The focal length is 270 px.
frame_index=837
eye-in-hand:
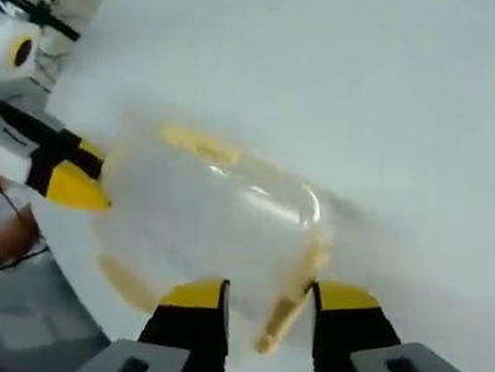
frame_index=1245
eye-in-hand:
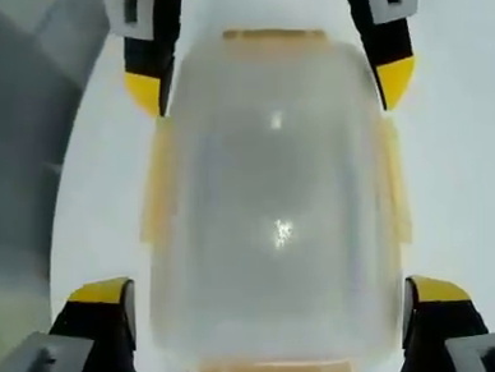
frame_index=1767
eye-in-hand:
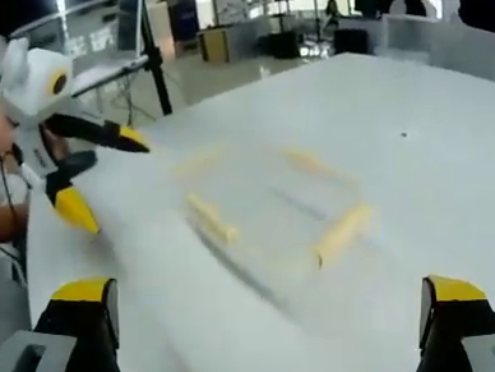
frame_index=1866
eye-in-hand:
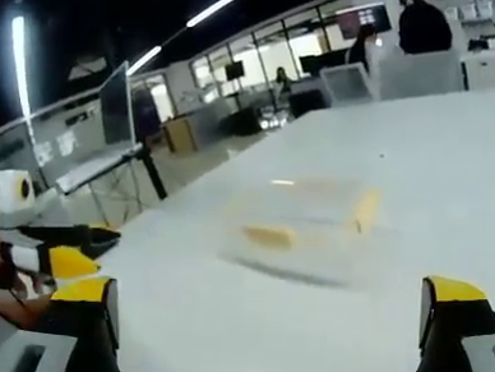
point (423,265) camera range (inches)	9
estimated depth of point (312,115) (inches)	45
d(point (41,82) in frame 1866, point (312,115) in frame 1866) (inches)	208
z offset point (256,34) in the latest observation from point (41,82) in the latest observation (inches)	55
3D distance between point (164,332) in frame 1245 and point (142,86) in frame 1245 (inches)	6
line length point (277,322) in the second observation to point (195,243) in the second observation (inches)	3
